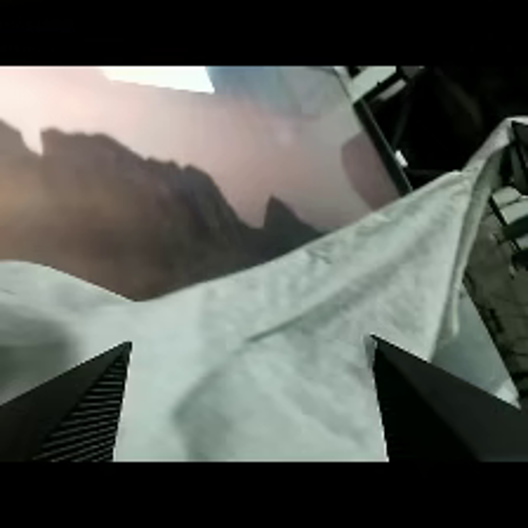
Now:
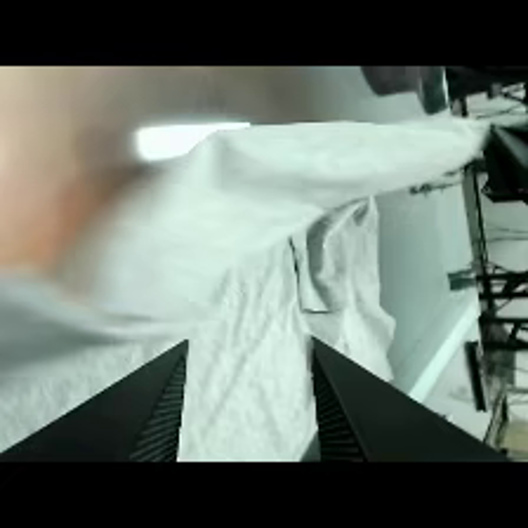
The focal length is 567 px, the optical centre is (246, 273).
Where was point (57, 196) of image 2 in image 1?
out of view
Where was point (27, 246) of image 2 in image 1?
out of view
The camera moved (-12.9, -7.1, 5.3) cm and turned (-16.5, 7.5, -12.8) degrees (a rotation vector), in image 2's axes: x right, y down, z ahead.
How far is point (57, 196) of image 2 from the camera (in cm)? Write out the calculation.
Same point in image 1: out of view, so can't triangulate
Estimated depth ≈ 31.0 cm
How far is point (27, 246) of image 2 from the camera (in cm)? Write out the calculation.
Same point in image 1: out of view, so can't triangulate
Estimated depth ≈ 29.2 cm
